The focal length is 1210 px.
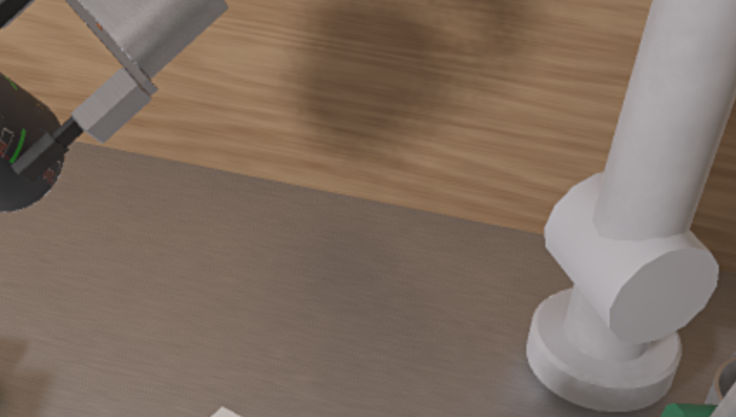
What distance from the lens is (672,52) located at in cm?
82.6

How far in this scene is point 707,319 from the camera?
1.091 metres

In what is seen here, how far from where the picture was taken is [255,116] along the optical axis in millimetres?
1169

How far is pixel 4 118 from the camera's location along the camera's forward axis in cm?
63.6

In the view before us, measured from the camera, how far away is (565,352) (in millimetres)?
990
